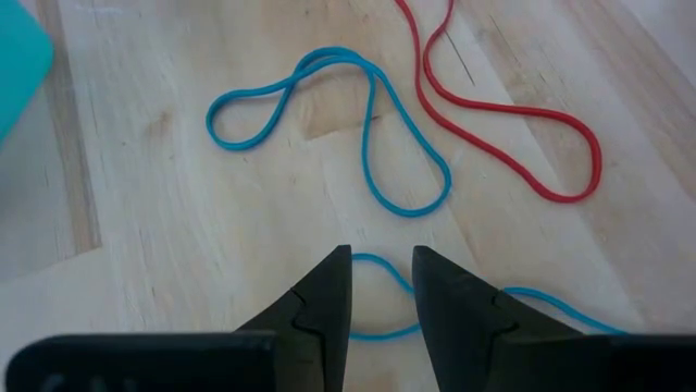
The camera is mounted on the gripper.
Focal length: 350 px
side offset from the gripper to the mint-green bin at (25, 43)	left: 5.7 inches
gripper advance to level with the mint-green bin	2.4 inches
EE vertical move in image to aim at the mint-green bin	up
